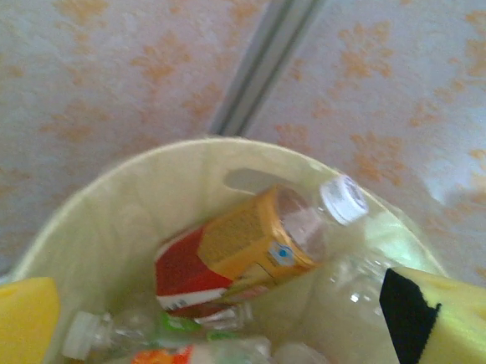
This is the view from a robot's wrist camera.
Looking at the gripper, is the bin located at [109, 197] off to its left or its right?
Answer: Left.
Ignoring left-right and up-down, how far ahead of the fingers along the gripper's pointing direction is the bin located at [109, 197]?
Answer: 8.4 cm.
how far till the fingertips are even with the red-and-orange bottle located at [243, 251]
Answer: 10.9 cm.
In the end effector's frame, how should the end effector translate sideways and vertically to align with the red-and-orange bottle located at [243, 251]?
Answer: 1.8 cm right, 8.1 cm down.
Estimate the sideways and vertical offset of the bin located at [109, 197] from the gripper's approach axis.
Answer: 6.0 cm left, 2.3 cm down.
